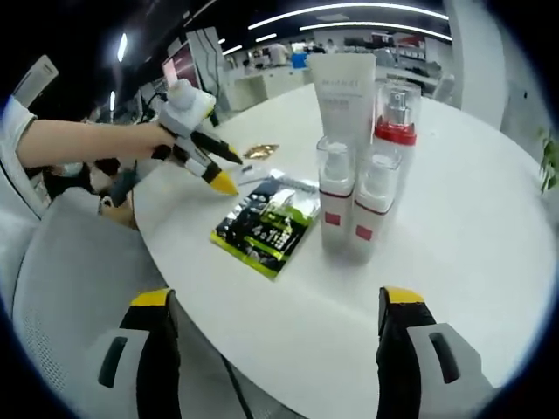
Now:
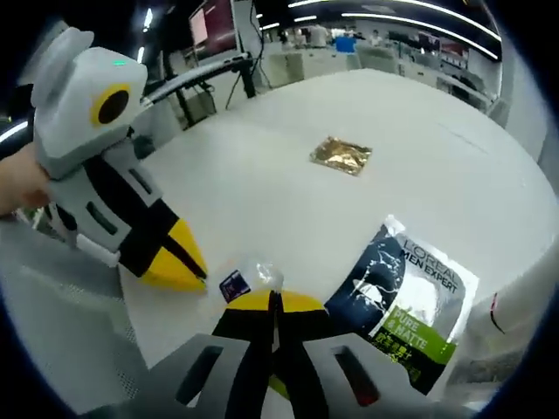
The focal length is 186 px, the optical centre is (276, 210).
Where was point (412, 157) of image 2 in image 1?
[305, 142]
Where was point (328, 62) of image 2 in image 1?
[286, 80]
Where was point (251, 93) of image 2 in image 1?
[216, 123]
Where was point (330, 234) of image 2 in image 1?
[246, 183]
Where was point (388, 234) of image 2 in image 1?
[271, 176]
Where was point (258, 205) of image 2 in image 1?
hidden
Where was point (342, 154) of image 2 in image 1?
[260, 151]
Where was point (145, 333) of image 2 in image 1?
[157, 248]
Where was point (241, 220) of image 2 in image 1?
[207, 188]
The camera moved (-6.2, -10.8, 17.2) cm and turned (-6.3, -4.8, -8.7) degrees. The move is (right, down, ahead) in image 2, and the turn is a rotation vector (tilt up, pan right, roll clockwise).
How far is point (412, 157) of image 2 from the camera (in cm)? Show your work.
Same point in image 1: (305, 142)
Lens distortion: too large to triangulate
Estimated depth: about 19.1 cm
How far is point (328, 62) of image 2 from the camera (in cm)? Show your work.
Same point in image 1: (286, 80)
Lens distortion: too large to triangulate
Estimated depth: about 177.3 cm
